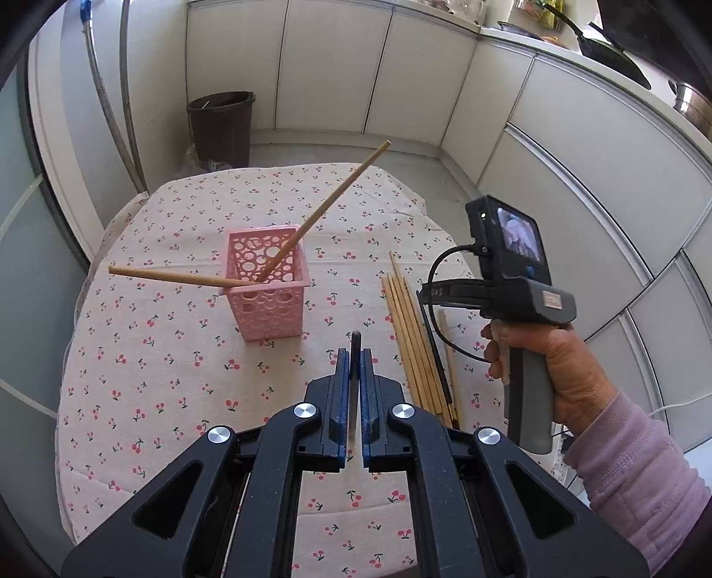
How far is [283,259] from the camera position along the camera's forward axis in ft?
0.950

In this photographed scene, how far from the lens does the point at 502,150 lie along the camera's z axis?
2.660 feet

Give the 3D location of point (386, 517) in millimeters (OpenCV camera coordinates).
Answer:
(30, 220, 196)

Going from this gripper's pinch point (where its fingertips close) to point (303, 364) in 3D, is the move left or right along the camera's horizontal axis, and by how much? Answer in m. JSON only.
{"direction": "left", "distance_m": 0.056}

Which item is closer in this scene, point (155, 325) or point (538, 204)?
point (155, 325)

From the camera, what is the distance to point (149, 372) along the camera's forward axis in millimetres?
234

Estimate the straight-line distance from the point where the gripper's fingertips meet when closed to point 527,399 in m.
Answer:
0.132

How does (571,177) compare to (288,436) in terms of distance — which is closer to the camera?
(288,436)

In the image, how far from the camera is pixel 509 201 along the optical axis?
825 mm

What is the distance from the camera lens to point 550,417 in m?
0.148

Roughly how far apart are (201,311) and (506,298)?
318mm

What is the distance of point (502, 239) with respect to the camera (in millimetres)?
192

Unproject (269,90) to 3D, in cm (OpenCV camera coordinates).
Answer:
(-35.7, -81.9, 86.3)

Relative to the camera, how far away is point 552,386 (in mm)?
159

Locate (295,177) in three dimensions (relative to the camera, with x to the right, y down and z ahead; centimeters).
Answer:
(-11.5, -21.6, 48.2)

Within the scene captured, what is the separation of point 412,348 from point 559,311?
0.596 ft

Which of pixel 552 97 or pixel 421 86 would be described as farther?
pixel 421 86

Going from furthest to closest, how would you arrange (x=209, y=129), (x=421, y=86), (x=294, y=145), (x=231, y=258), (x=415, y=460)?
(x=294, y=145) > (x=421, y=86) > (x=209, y=129) > (x=231, y=258) > (x=415, y=460)

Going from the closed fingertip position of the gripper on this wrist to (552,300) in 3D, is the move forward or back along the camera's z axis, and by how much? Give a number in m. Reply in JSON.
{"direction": "forward", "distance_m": 0.028}

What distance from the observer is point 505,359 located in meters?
0.192

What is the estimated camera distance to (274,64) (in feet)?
2.520

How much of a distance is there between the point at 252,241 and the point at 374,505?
0.950 feet

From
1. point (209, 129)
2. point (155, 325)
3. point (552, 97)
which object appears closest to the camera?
point (155, 325)

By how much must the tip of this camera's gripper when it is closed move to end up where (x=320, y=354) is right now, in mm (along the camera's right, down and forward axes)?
(-39, 35, 164)

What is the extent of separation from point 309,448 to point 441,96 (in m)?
1.365

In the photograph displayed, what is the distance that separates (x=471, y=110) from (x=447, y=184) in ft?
1.222

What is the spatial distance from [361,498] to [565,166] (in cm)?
89.1
